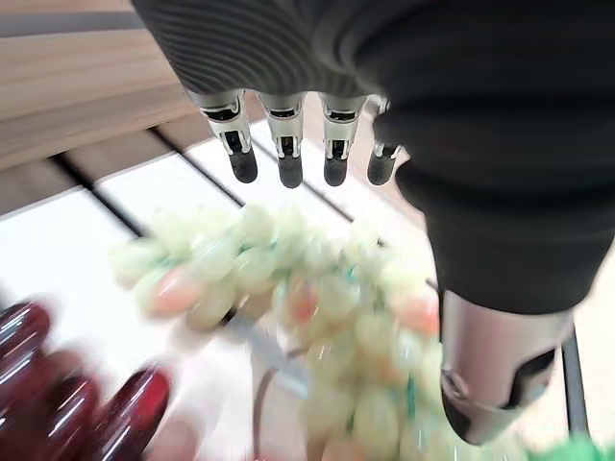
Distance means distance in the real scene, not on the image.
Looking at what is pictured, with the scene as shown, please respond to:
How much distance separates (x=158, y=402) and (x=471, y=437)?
103 millimetres

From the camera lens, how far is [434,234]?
2.42 inches

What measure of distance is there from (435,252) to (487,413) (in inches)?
1.84

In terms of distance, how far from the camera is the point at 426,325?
0.166m

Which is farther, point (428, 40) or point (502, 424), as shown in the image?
point (502, 424)

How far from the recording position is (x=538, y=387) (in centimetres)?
7.1

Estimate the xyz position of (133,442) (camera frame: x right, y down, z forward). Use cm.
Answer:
(-5.9, 6.3, 9.9)

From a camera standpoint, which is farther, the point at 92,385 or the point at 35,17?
the point at 35,17

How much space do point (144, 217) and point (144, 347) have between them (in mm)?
82

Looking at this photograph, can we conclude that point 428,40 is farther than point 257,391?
No

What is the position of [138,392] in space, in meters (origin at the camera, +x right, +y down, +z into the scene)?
(-0.062, 0.051, 0.108)

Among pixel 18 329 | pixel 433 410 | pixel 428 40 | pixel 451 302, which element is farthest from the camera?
pixel 433 410

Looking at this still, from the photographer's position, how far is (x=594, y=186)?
4.5 cm

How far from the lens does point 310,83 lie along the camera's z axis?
7.6 centimetres

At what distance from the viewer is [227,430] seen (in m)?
0.142

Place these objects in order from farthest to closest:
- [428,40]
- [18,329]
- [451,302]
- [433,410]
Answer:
1. [433,410]
2. [18,329]
3. [451,302]
4. [428,40]

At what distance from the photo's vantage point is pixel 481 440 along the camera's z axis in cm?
8.5

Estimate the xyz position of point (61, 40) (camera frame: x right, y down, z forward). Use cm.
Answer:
(-14.2, -11.7, 16.8)

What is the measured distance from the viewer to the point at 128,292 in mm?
160

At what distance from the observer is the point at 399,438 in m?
0.140

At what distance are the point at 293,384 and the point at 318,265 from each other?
68 mm

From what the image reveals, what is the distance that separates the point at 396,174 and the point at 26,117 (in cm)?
22.9

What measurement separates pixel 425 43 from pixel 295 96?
64 millimetres
